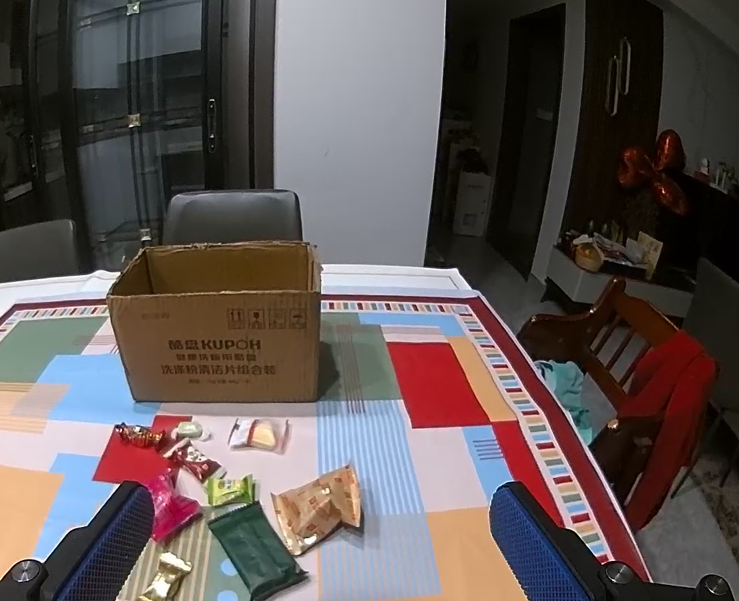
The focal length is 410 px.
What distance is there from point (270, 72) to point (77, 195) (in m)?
0.979

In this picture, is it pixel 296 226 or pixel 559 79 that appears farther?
pixel 559 79

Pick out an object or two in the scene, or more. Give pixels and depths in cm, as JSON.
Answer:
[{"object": "multicoloured patchwork tablecloth", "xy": [450, 543], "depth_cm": 31.5}, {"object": "open cardboard box", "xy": [219, 328], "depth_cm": 40.1}]

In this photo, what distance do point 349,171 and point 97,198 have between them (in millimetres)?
1086

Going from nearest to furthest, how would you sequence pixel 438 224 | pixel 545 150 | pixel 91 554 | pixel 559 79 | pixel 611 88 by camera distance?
pixel 91 554
pixel 611 88
pixel 559 79
pixel 545 150
pixel 438 224

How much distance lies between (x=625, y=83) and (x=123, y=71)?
8.552 ft

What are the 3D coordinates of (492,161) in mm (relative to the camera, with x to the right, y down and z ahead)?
(1099, -1246, 3415)

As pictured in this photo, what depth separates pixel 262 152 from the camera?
138.8cm

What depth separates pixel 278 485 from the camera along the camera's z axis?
35.7 cm

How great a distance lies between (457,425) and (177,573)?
13.25 inches

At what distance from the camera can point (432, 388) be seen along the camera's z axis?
51.8 cm

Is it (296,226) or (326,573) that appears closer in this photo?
(326,573)

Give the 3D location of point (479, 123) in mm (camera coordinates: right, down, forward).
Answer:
(1045, -1666, 3505)

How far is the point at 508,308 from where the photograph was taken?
2.431 m

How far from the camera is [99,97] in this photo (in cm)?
127.0

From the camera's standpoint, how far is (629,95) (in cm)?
195.2

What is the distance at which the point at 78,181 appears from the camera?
139.7 centimetres

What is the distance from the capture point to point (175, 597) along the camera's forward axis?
0.234m
